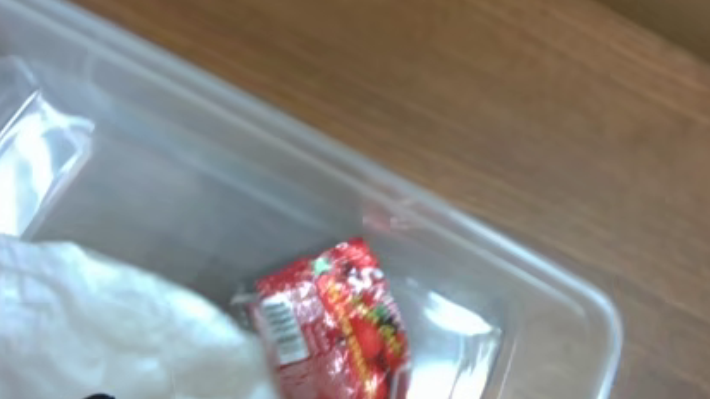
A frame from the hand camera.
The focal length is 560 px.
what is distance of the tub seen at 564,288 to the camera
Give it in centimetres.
The tub seen at 564,288 sits about 21.5 centimetres away.

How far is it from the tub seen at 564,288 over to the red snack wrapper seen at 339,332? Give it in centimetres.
It comes to 10.9 centimetres.

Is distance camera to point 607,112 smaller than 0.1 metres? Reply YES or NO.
NO

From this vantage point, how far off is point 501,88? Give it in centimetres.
Its depth is about 34.7 centimetres.

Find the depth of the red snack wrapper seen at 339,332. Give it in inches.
Roughly 10.5 inches from the viewpoint.

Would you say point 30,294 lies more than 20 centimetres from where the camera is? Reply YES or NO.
YES

